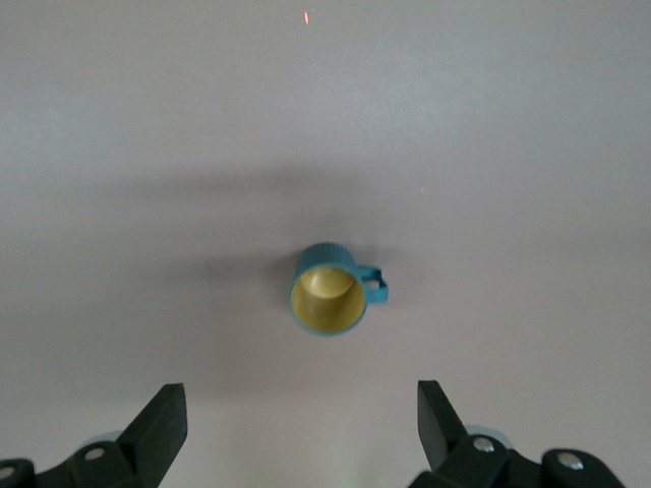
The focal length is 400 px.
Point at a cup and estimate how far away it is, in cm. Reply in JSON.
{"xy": [333, 290], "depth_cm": 50.4}
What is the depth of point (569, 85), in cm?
43.9
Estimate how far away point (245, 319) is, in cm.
52.0
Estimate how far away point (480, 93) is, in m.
0.442
